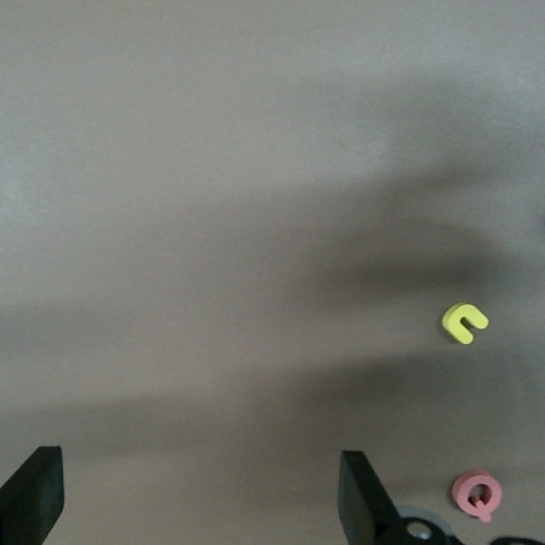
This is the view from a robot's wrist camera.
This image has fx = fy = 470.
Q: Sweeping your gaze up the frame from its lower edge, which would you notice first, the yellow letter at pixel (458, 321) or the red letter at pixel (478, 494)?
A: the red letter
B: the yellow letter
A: A
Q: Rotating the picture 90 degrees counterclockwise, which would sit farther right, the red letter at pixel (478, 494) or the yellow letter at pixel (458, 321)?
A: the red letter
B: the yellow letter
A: A
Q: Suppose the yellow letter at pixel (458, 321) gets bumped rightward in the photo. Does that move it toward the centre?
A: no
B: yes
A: A
